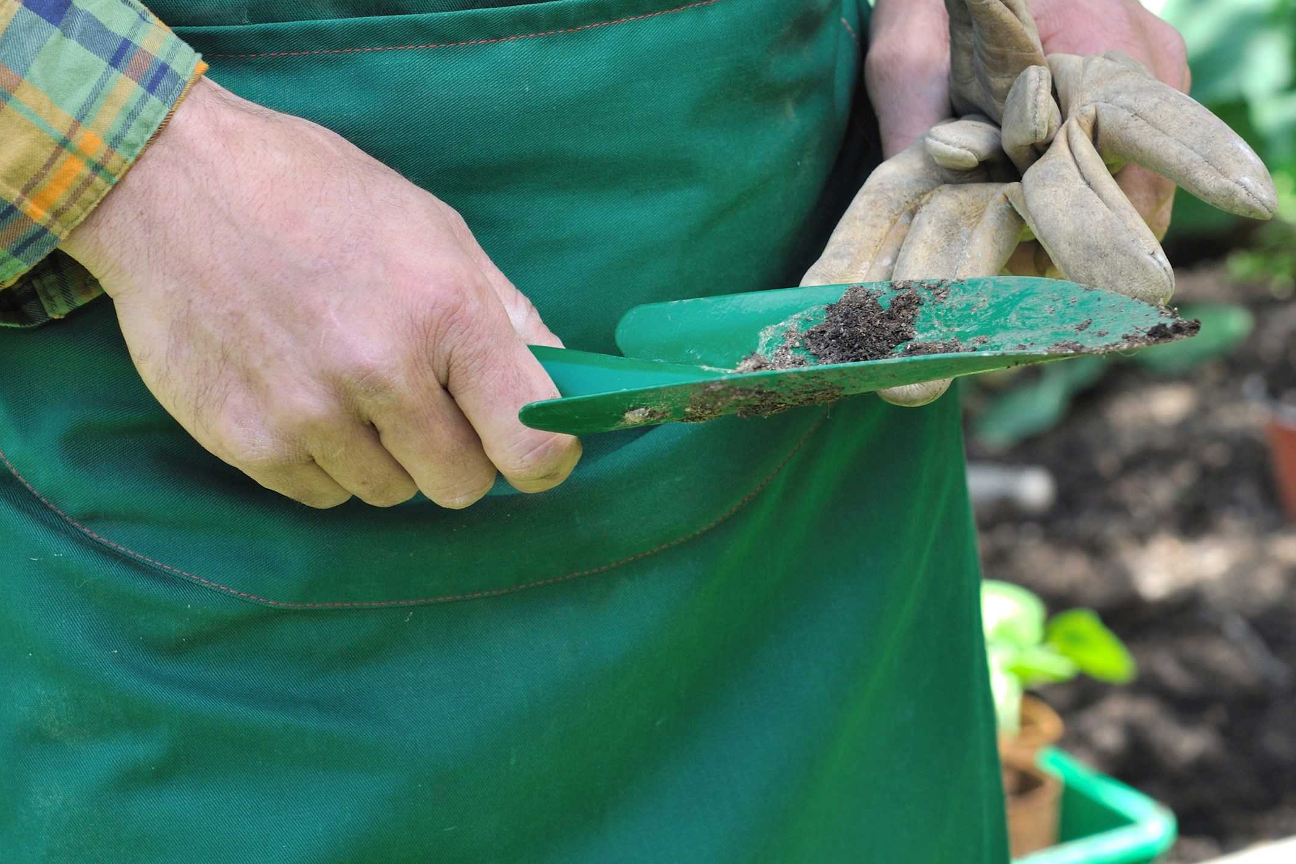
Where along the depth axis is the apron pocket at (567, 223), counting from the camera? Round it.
62 centimeters.
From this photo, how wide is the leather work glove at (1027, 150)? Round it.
10 centimeters.
